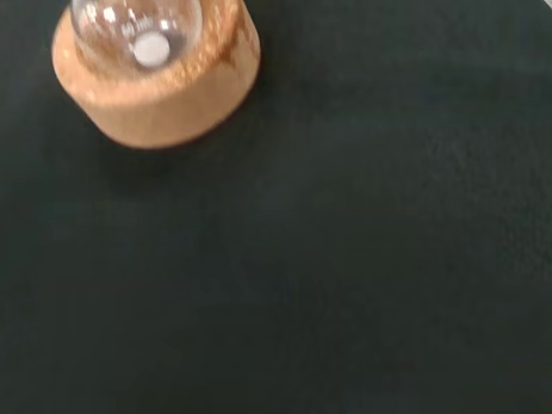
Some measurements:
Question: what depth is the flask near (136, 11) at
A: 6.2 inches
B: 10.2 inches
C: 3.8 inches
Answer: B

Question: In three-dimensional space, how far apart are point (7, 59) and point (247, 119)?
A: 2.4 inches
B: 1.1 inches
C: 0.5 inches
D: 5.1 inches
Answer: D

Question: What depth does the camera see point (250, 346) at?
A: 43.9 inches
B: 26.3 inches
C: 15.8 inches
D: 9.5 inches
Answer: D

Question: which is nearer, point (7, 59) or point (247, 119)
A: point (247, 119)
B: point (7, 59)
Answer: A

